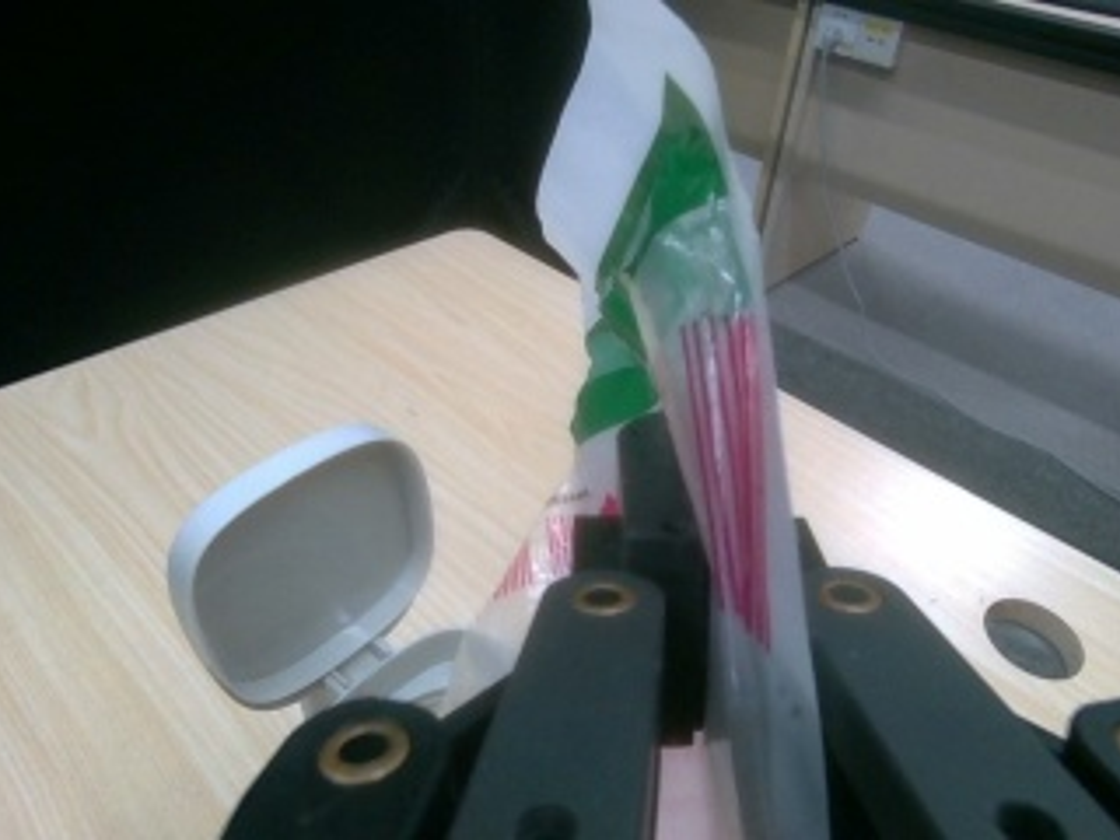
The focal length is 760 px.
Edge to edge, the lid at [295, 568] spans 7.4 cm.
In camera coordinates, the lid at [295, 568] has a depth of 21.1 cm.
